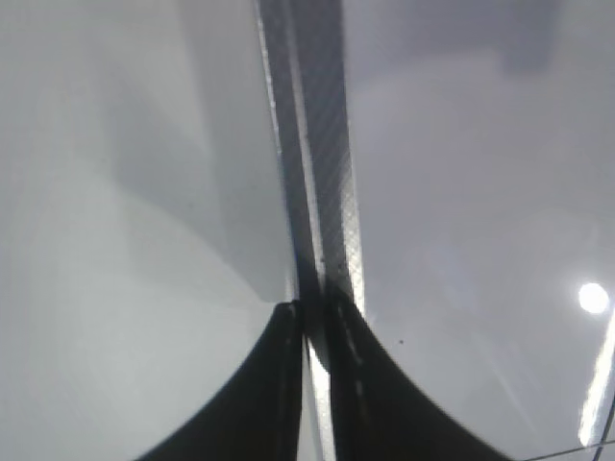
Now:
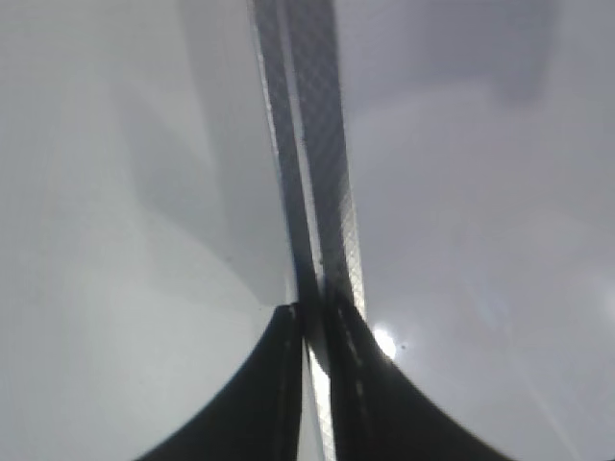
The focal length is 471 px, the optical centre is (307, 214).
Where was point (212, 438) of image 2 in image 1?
on the gripper
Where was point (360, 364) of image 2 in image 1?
on the gripper
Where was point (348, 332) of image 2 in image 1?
on the gripper
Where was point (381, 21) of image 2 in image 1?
out of view
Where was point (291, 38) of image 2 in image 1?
out of view
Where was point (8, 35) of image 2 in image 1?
out of view
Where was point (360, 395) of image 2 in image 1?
on the gripper
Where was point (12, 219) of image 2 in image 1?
out of view
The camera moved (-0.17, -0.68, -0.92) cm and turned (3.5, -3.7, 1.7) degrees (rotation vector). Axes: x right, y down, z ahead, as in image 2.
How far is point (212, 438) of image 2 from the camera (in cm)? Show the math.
Match in image 1: it moves with the camera, so can't triangulate
Depth ≈ 6.5 cm
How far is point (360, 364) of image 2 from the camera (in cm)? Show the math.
Match in image 1: it moves with the camera, so can't triangulate
Depth ≈ 8.7 cm
